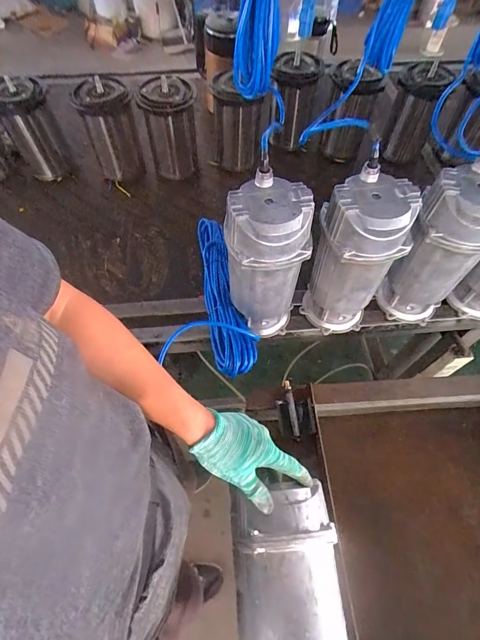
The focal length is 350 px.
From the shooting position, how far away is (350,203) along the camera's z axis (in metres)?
0.502

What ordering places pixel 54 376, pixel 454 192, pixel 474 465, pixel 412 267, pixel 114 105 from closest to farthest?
pixel 54 376
pixel 454 192
pixel 412 267
pixel 474 465
pixel 114 105

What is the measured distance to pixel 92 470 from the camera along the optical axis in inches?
11.23

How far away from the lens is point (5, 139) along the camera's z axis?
36.03 inches

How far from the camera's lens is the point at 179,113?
2.880ft

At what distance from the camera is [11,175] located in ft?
3.260

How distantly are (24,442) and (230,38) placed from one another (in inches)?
42.90

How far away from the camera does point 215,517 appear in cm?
127.7

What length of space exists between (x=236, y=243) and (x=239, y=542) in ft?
1.357

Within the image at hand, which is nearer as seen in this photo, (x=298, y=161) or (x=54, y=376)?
(x=54, y=376)

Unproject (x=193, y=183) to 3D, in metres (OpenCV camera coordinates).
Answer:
(-0.132, -0.393, 1.013)

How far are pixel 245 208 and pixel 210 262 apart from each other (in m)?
0.320

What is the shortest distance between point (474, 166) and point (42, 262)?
62.2 cm

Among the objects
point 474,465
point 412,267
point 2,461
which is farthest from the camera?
point 474,465

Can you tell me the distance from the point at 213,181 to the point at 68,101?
0.408 meters

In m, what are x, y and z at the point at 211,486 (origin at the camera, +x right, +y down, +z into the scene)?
(-0.108, 0.628, 1.329)

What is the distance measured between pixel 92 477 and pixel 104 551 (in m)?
0.061

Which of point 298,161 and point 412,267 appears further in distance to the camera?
point 298,161

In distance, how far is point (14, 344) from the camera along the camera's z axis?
23.4cm

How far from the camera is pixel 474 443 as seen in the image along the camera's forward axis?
72.8 cm

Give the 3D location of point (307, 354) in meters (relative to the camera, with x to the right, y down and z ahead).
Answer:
(0.296, 0.151, 1.536)

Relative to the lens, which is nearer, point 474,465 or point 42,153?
point 474,465

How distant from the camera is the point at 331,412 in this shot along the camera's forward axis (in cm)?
70.7
